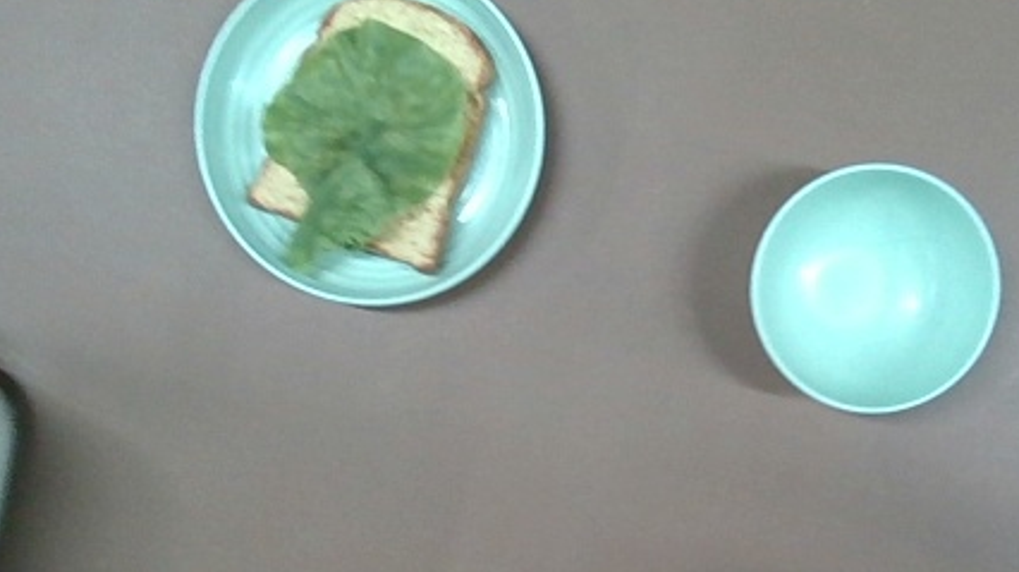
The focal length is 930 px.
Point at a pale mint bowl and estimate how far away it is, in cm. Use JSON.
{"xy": [874, 288], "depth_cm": 55.0}
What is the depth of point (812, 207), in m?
0.518
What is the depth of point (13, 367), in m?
0.565
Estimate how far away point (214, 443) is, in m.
0.568
